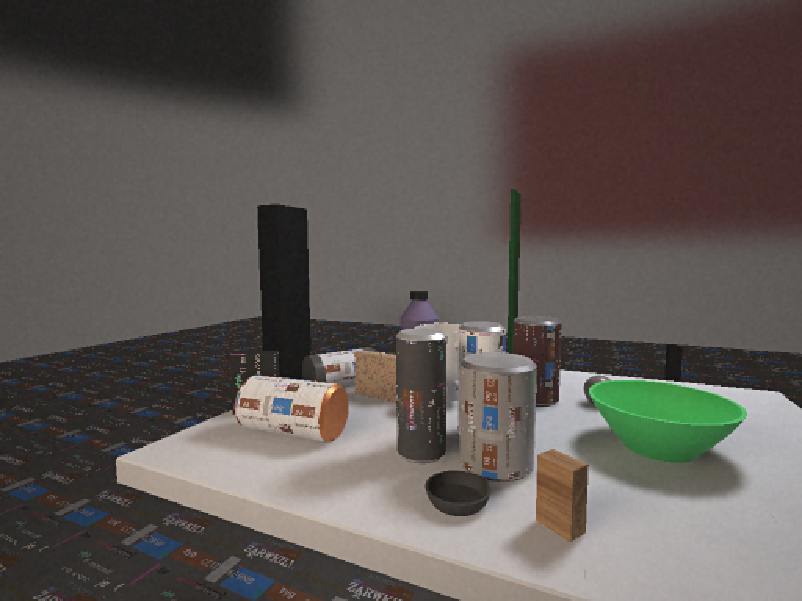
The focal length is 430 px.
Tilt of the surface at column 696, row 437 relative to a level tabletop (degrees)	57°
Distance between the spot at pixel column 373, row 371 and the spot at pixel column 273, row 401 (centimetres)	18.8 cm
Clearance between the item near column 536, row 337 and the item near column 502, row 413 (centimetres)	15.1 cm
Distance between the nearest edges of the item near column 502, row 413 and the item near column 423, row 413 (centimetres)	1.5 cm
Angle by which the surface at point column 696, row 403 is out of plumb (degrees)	31°
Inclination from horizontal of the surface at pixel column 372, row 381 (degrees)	90°
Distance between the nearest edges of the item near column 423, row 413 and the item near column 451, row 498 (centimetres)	4.0 cm
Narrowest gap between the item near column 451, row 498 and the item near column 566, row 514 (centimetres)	3.7 cm
